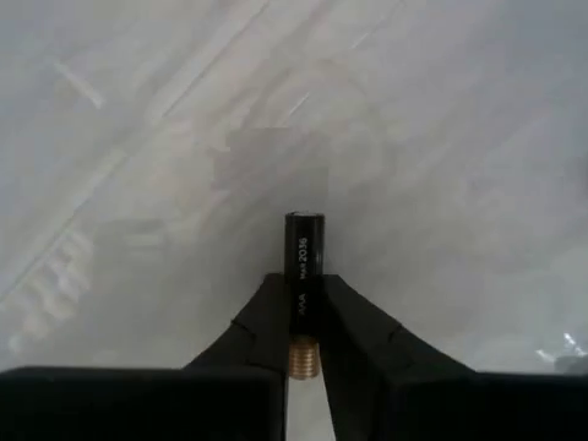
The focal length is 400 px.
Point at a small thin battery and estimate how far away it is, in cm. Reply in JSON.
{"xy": [305, 224], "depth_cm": 9.2}
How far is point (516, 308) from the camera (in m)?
0.09
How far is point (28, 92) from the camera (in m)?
0.09
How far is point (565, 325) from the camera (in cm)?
9.4
